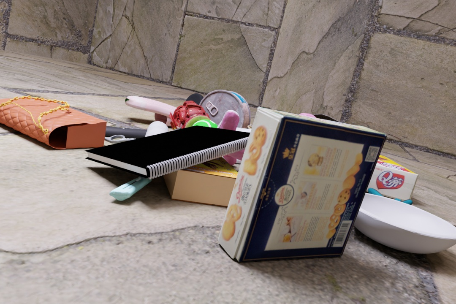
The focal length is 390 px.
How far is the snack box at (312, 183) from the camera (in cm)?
39.0
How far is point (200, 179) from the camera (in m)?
0.53
